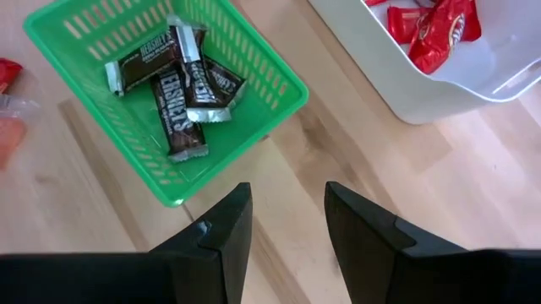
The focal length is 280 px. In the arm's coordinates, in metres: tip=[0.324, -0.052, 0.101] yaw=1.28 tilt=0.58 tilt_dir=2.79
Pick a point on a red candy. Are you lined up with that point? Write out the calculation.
Red candy: pixel (440, 29)
Spot straight below the gripper: (277, 205)
Gap right in the picture ≈ 0.135 m
Gap up in the picture ≈ 0.141 m
Picture right, in the arm's axes = (cos(yaw), sin(yaw)) = (cos(1.28), sin(1.28)) = (0.287, 0.958)
Picture up, in the arm's axes = (-sin(yaw), cos(yaw)) = (-0.958, 0.287)
Move = gap right · picture right + gap up · picture up = 0.135 · (0.287, 0.958) + 0.141 · (-0.958, 0.287) = (-0.096, 0.170) m
Goal = tip + move = (0.324, -0.052) + (-0.096, 0.170) = (0.228, 0.118) m
Distance to move = √((-0.096)² + 0.170²) = 0.195 m
Lined up (within 0.02 m)? 0.195 ≥ 0.02, so no
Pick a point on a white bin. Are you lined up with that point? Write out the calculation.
White bin: pixel (491, 71)
Spot straight below the gripper: (277, 205)
Gap right in the picture ≈ 0.188 m
Gap up in the picture ≈ 0.114 m
Picture right, in the arm's axes = (cos(yaw), sin(yaw)) = (cos(1.28), sin(1.28)) = (0.287, 0.958)
Picture up, in the arm's axes = (-sin(yaw), cos(yaw)) = (-0.958, 0.287)
Move = gap right · picture right + gap up · picture up = 0.188 · (0.287, 0.958) + 0.114 · (-0.958, 0.287) = (-0.055, 0.213) m
Goal = tip + move = (0.324, -0.052) + (-0.055, 0.213) = (0.269, 0.161) m
Distance to move = √((-0.055)² + 0.213²) = 0.220 m
Lined up (within 0.02 m)? 0.220 ≥ 0.02, so no
